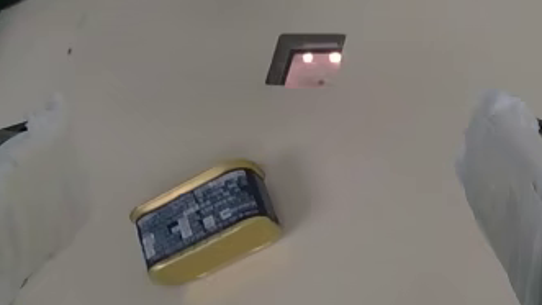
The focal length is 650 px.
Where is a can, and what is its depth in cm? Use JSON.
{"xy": [215, 218], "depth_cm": 44.0}
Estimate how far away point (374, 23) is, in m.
0.521
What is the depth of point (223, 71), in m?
0.555
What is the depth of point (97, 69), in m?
0.611
